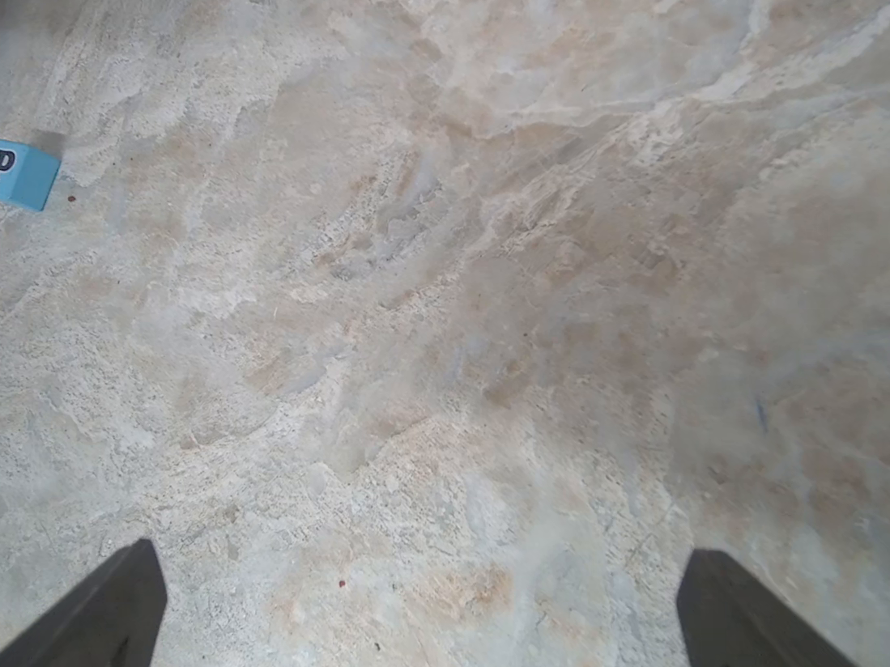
Camera-to-block near (23, 170) range? I need it in mm. Just the number.

290

Relative to the hand, does the block near (23, 170) fall on the left or right?

left

